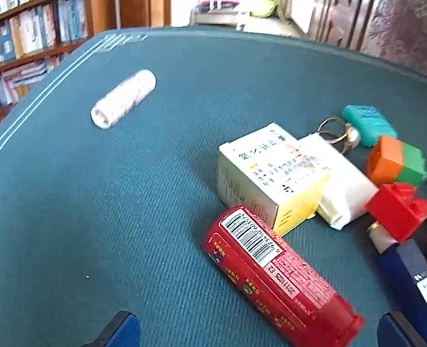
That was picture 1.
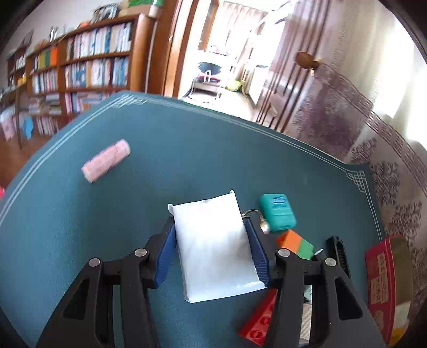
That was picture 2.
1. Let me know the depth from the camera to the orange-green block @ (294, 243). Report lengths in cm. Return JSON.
{"answer_cm": 14.1}
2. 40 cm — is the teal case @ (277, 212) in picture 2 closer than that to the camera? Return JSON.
{"answer": true}
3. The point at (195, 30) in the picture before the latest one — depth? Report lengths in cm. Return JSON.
{"answer_cm": 42.9}
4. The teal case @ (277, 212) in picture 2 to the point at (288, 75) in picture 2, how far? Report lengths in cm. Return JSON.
{"answer_cm": 65.2}
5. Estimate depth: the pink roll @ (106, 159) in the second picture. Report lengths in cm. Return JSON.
{"answer_cm": 17.2}
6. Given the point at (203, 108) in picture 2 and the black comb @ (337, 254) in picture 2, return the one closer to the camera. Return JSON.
{"answer": "black comb @ (337, 254) in picture 2"}
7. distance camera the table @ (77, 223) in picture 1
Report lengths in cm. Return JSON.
{"answer_cm": 17.9}
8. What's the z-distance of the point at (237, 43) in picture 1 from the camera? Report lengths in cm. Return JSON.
{"answer_cm": 38.8}
